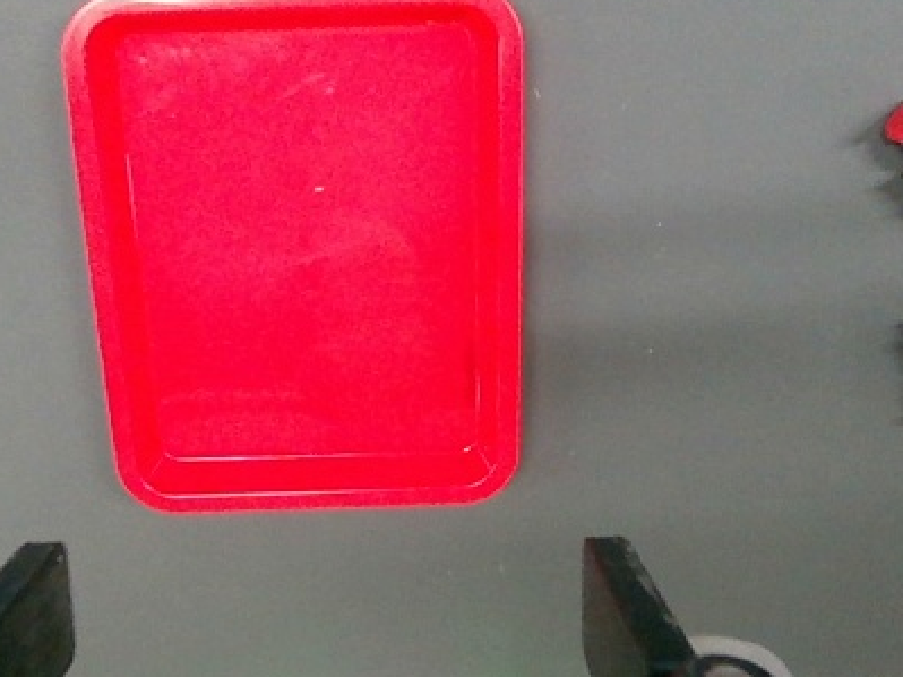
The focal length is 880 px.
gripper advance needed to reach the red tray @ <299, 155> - 0.389 m
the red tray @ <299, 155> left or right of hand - Left
